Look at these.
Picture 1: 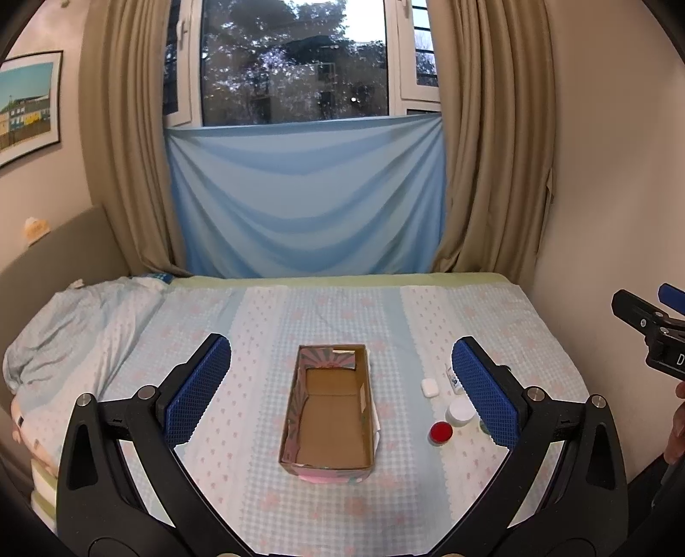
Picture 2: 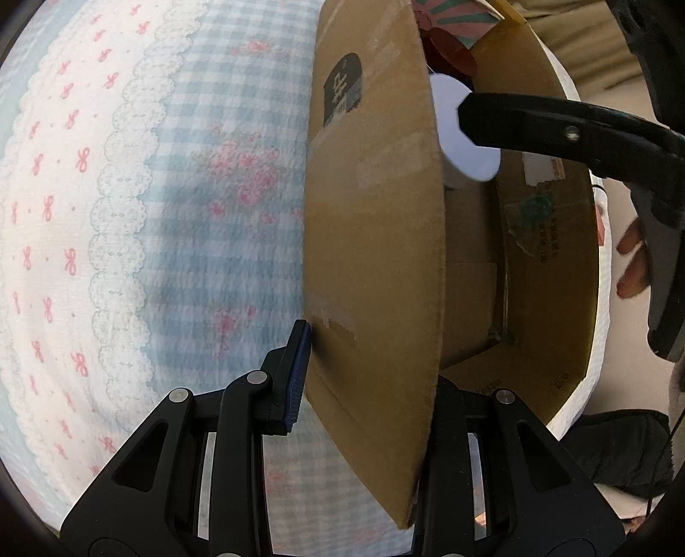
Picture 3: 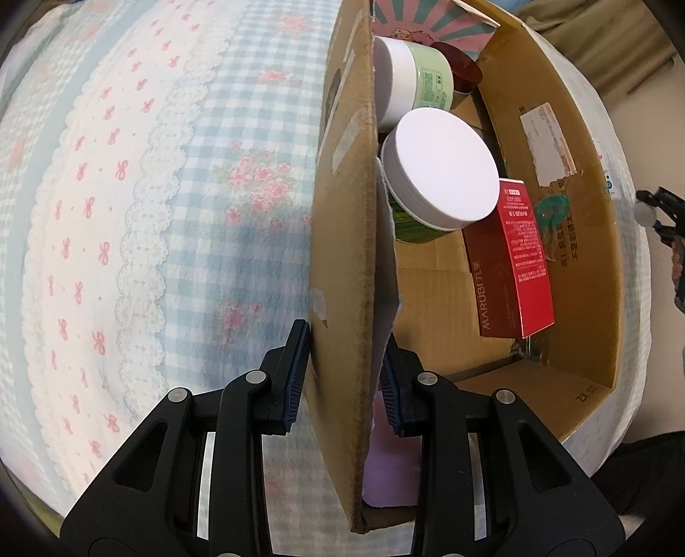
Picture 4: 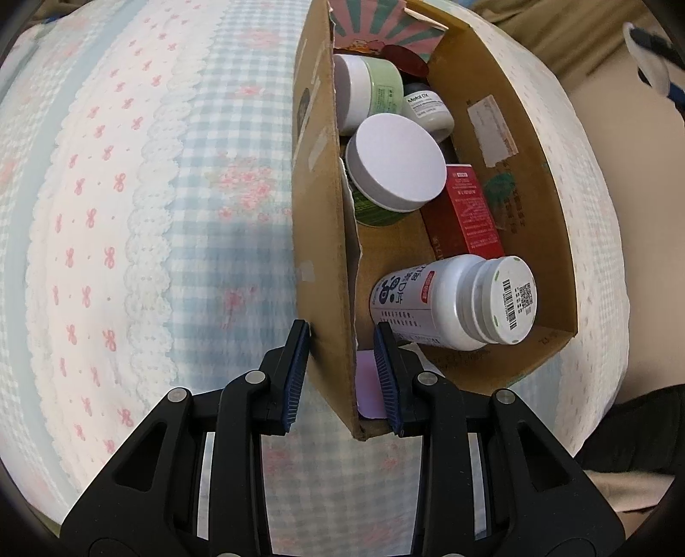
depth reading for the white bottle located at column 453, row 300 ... 102 mm
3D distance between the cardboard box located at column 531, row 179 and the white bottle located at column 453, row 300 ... 135 mm
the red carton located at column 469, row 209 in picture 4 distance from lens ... 170 mm
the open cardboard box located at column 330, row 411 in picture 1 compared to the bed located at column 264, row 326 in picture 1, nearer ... The open cardboard box
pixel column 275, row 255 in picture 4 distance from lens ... 163 mm
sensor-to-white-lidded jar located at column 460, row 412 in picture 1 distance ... 512 mm
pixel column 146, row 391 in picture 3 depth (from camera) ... 123 mm
